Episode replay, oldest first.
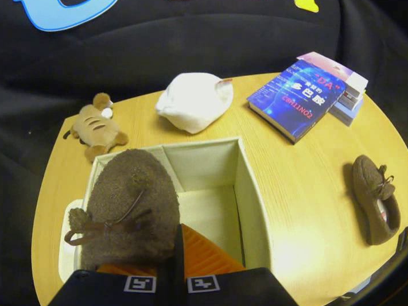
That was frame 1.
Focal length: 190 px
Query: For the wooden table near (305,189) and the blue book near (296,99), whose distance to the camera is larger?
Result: the blue book
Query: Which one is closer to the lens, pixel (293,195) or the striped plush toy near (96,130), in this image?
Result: pixel (293,195)
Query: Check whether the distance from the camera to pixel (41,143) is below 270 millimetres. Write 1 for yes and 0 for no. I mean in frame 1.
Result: 0
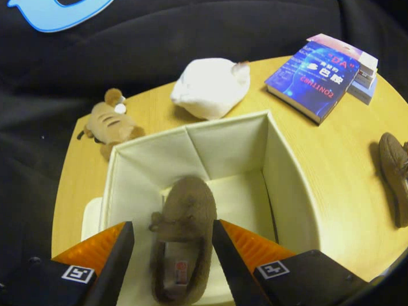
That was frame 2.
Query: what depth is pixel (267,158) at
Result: 246 millimetres
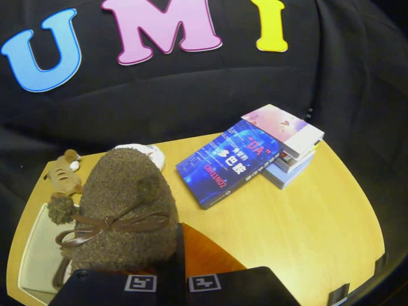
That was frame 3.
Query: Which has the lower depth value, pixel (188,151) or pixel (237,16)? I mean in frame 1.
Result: pixel (188,151)
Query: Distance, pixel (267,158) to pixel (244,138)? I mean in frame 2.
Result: 54 millimetres
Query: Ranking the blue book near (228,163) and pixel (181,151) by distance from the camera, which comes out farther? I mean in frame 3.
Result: pixel (181,151)
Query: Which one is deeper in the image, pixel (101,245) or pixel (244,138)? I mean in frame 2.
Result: pixel (244,138)
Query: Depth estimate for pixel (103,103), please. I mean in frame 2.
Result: 476 millimetres
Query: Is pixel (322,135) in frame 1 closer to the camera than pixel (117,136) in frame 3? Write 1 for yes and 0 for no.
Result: 1
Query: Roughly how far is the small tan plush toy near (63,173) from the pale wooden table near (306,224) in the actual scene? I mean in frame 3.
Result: 752 millimetres
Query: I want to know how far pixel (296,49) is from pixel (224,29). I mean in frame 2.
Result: 322 millimetres
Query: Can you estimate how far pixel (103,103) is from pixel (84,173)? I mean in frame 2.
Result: 240 millimetres
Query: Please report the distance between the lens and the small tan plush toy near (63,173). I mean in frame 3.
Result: 505 millimetres
